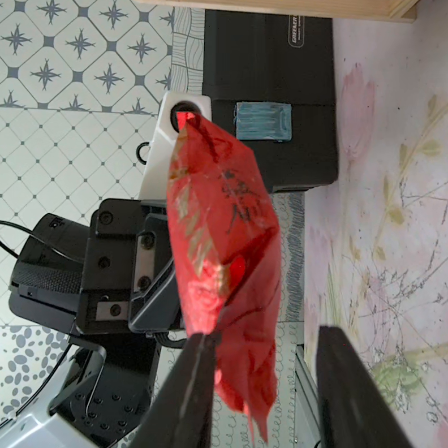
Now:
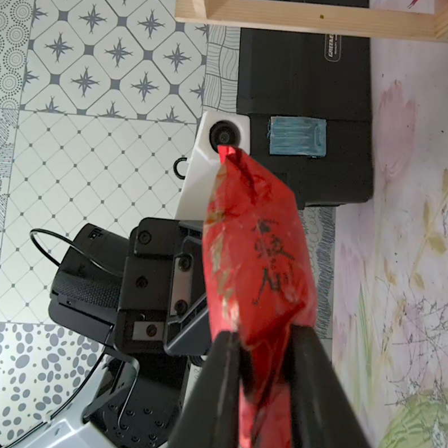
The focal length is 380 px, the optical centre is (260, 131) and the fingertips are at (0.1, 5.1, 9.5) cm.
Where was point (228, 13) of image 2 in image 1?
out of view
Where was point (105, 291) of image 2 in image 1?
[66, 278]
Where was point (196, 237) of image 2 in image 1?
[158, 211]
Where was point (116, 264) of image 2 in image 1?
[78, 250]
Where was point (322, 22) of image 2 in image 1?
[281, 3]
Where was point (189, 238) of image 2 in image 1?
[152, 215]
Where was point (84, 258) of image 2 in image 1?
[45, 247]
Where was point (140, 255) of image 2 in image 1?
[102, 236]
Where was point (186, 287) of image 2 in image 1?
[149, 264]
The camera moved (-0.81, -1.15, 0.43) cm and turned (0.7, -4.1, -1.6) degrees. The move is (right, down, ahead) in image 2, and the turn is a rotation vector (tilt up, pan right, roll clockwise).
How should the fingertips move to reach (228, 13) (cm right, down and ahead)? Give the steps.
Match in image 1: out of view, so can't triangulate
Depth ~ 29.4 cm
Right of the camera ~ -2.5 cm
Down from the camera ~ -8.5 cm
Offset = (right, down, depth) - fingertips = (-2.5, -8.5, 29.4) - (0.1, 5.1, 9.5) = (-2.6, -13.6, 19.9) cm
Between the fingers? no
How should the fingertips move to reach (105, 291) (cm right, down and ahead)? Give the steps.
Match in image 1: (66, 278)
Lens distortion: small
Without the rotation = (66, 278) rotated by (-0.7, 4.1, 1.6) degrees = (94, 273)
Shift in y = 273 - 291 = -18 px
Pixels from centre = 273 - 131 = 142 px
Depth = (focal length * move down - pixels from centre * move ahead) / shift = (380 * (-1.15) - 142 * 0.43) / (-18) = (-437 - 61.06) / (-18) = -498.06 / (-18) = 27.7 cm
Right of the camera ~ -11.3 cm
Down from the camera ~ 10.9 cm
Offset = (right, down, depth) - fingertips = (-11.3, 10.9, 27.7) - (0.1, 5.1, 9.5) = (-11.4, 5.8, 18.2) cm
Between the fingers? no
